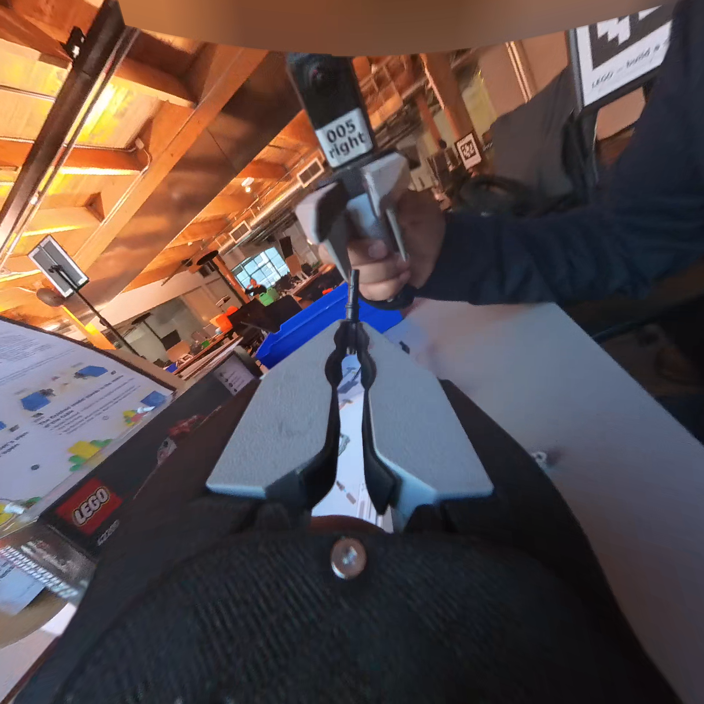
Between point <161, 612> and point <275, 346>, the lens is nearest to point <161, 612>.
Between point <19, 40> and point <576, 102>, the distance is 3469 mm.
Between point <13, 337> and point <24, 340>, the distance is 17 mm.
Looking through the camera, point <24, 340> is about 454 mm away.
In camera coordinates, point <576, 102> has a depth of 786 mm.
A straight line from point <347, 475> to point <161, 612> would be 248 mm long.
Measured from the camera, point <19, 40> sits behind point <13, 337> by 1577 mm.
